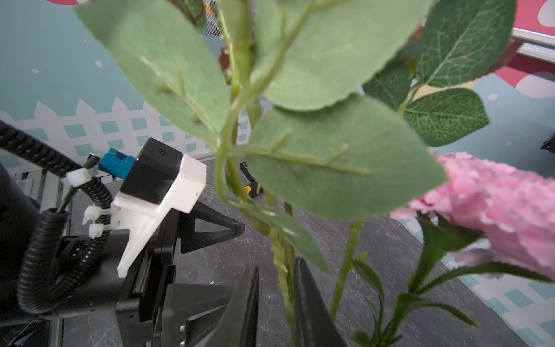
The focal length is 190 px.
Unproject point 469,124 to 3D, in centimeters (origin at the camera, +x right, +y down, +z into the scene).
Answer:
(10.5, -2.1, 10.3)

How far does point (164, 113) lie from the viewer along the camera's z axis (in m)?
0.07

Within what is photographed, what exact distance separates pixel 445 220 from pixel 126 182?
0.17 metres

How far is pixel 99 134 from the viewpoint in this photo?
459 mm

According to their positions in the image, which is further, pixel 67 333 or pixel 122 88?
pixel 122 88

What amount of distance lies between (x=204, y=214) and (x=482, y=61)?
23.2cm

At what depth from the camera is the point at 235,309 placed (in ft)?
0.23

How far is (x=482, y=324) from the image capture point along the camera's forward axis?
405mm

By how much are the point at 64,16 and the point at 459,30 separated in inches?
20.79

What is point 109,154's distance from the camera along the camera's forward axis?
0.414ft

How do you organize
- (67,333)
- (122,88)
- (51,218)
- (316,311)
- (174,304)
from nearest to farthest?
(316,311), (51,218), (174,304), (67,333), (122,88)

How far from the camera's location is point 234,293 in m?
0.08

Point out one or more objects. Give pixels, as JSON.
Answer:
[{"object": "stem", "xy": [284, 288]}]

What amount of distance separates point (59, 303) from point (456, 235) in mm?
241

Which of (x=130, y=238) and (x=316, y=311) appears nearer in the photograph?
(x=316, y=311)

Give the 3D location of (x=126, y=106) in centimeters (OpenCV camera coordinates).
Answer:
(-34.5, -13.4, 45.5)

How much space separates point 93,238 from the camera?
0.454 ft

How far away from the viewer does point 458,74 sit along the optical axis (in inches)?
3.44
